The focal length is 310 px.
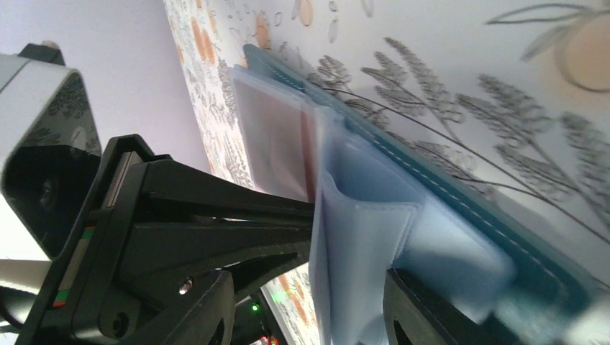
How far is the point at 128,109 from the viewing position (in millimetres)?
531

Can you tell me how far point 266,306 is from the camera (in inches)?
18.38

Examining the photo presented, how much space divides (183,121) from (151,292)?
528mm

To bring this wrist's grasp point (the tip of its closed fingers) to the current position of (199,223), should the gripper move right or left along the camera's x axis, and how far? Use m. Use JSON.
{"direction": "left", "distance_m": 0.044}

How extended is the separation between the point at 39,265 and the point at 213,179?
6.9 cm

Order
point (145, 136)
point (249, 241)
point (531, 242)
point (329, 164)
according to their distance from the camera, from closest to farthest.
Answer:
point (531, 242) < point (329, 164) < point (249, 241) < point (145, 136)

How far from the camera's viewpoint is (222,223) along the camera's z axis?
0.125 metres

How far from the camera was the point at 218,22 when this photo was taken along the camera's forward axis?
8.52 inches

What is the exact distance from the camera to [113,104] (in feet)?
1.691

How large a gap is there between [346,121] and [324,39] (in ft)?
0.097

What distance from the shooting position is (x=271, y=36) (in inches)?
5.60

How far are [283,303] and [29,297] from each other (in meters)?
0.270

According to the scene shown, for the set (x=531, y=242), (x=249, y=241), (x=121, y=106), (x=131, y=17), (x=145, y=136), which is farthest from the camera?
(x=145, y=136)

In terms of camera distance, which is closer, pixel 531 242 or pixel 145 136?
pixel 531 242

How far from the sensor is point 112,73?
49.1 centimetres

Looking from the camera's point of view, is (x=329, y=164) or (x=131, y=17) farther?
(x=131, y=17)

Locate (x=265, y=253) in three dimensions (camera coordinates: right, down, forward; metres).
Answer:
(-0.017, 0.032, 0.126)

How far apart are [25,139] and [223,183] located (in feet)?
0.233

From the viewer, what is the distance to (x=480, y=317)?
75mm

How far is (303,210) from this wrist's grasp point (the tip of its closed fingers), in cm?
4.3

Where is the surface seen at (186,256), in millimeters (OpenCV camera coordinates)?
(-44, 30, 112)

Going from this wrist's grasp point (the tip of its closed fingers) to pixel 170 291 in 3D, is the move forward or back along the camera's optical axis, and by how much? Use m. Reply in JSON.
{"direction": "forward", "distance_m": 0.023}

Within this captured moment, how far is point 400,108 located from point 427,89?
0.036 ft

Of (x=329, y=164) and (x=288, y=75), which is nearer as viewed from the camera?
(x=329, y=164)

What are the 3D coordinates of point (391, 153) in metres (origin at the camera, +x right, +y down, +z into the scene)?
(0.024, -0.006, 0.089)

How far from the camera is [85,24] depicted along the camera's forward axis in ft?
1.458

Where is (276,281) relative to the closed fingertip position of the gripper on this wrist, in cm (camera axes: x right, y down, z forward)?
(-3.6, 8.8, 26.0)
